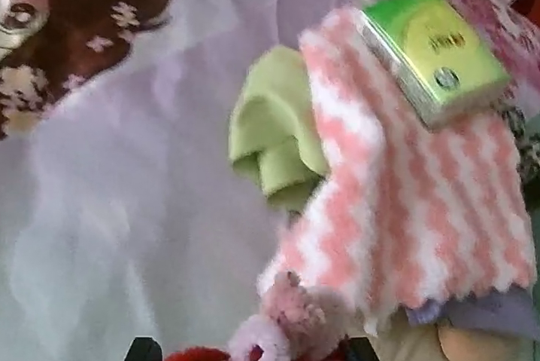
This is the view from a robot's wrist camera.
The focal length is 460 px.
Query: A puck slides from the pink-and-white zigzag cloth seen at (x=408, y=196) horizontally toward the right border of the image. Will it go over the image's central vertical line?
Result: no
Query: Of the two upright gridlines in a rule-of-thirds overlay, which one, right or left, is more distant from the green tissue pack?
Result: left
